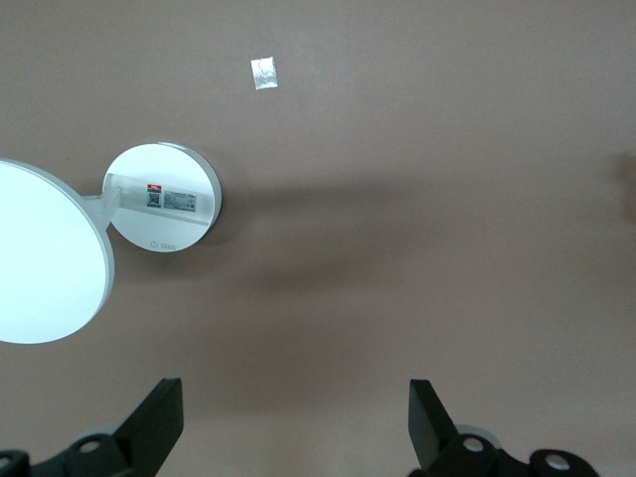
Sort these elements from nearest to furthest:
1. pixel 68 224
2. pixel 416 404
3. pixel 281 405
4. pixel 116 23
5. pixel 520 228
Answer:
pixel 416 404
pixel 68 224
pixel 116 23
pixel 520 228
pixel 281 405

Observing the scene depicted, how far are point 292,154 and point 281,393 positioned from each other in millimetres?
321

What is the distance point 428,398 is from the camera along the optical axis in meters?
0.131

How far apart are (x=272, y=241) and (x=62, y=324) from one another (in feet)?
0.831

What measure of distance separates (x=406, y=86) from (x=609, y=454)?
642mm

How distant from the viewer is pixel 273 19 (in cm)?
39.4

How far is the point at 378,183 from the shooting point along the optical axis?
45.2 centimetres

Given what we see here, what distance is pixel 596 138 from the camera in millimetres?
451

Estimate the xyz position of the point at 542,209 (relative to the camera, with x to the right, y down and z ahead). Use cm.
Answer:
(27.3, -4.2, 47.3)

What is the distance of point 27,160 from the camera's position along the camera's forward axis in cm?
41.9

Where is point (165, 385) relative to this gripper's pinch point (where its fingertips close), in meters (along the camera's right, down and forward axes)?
(-0.047, -0.010, -0.023)

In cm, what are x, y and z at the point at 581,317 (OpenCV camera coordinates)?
(35.7, 10.2, 52.3)

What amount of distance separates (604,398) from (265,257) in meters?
0.542

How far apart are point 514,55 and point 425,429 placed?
1.427 feet

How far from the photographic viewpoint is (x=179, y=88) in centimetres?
40.8

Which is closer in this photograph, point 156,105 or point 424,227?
point 156,105

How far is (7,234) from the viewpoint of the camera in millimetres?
221

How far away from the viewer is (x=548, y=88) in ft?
1.413

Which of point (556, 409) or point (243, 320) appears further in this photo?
point (556, 409)

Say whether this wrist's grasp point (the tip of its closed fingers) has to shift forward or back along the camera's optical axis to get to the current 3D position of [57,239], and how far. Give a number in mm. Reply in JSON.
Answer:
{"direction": "forward", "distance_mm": 59}

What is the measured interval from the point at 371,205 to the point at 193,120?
221 millimetres

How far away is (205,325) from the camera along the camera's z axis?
1.614 feet

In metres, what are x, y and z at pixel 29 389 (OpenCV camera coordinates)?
(-0.385, 0.193, 0.504)

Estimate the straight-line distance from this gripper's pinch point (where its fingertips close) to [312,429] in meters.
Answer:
0.438

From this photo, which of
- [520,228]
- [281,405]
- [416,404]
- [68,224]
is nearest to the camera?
[416,404]

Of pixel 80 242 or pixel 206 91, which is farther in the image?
pixel 206 91

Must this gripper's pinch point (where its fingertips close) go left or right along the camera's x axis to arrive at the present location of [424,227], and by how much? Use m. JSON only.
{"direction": "right", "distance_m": 0.137}
